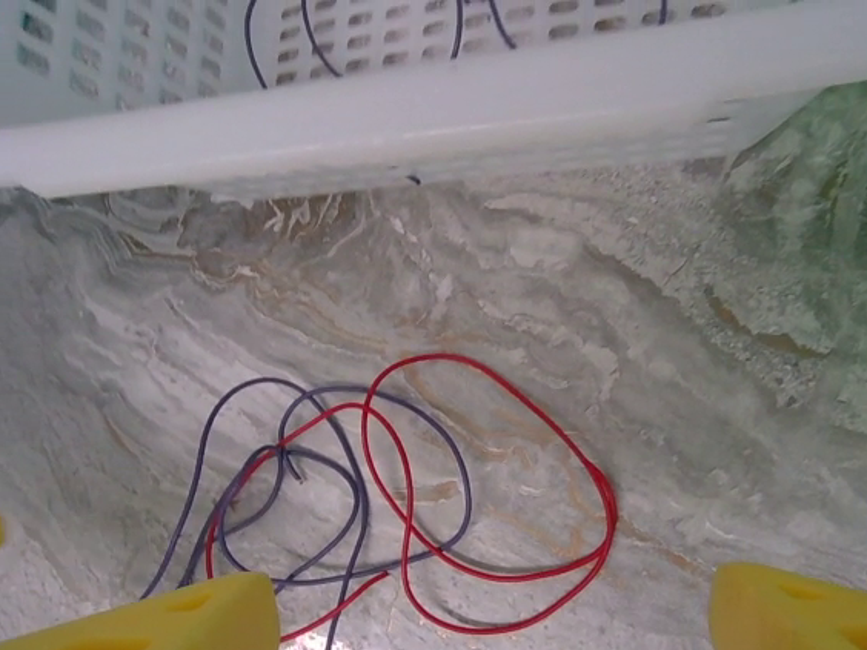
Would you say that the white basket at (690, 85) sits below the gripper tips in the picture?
no
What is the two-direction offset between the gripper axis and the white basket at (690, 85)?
3.0 centimeters to the right, 7.2 centimeters up
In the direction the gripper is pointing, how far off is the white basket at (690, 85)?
3.2 centimeters
